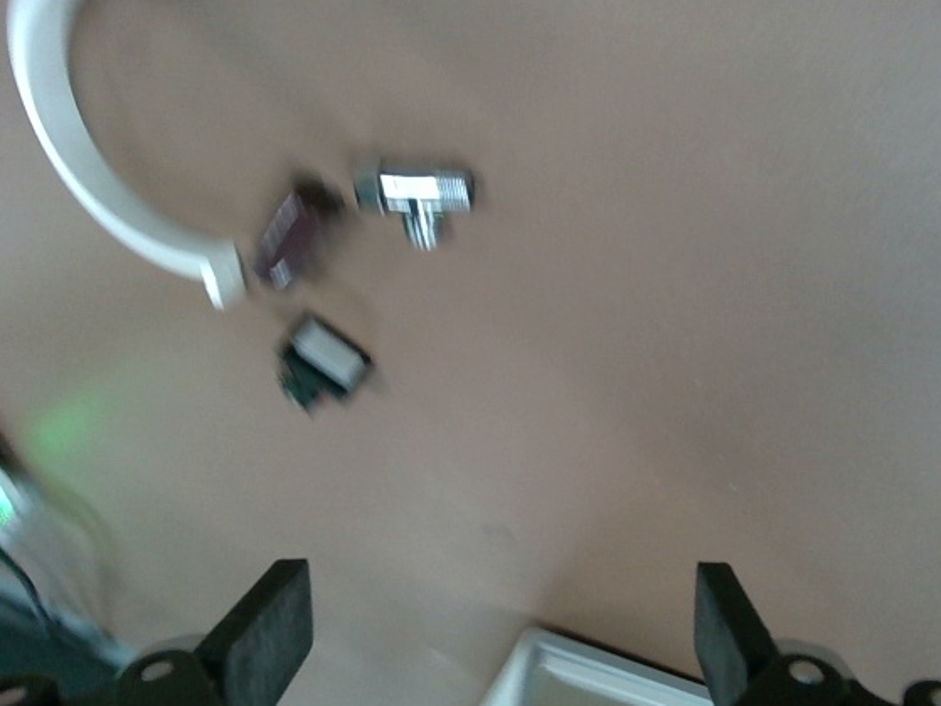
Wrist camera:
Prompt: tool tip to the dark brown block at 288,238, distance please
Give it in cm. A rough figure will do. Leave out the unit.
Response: 25

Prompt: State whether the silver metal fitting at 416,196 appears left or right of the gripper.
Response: left

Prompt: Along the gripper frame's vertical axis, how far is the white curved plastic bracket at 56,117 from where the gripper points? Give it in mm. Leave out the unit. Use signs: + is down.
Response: -169

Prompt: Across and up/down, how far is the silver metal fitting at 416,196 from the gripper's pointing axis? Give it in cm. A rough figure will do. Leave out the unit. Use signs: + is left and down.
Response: [5, -12]

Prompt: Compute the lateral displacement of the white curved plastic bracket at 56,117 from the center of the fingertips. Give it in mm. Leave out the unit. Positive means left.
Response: 247

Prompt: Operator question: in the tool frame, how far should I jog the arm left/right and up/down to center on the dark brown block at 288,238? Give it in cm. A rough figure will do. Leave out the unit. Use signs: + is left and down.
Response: [12, -11]

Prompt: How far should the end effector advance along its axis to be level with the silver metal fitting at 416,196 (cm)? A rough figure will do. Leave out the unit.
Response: 16

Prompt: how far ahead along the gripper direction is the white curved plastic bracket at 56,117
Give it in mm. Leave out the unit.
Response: 192

